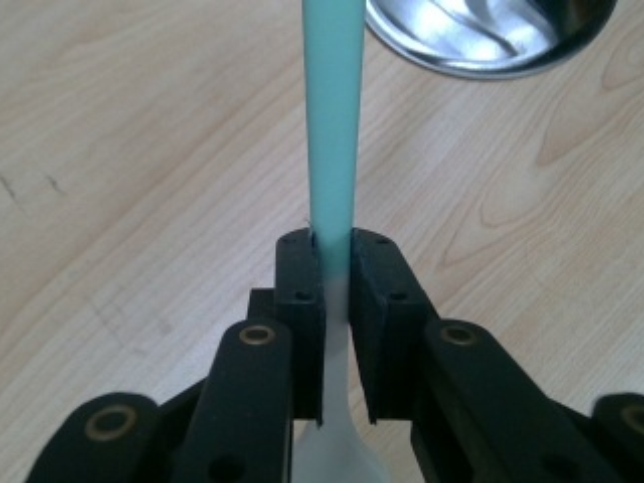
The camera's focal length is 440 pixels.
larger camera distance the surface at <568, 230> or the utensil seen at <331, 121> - the surface at <568, 230>
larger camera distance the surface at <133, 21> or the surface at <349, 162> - the surface at <133, 21>
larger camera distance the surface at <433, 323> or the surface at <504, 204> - the surface at <504, 204>
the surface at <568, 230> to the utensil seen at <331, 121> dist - 174 mm
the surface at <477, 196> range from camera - 219 mm
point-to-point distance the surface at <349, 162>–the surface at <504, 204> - 152 mm
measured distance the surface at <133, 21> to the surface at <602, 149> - 264 mm
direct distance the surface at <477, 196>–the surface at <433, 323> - 158 mm
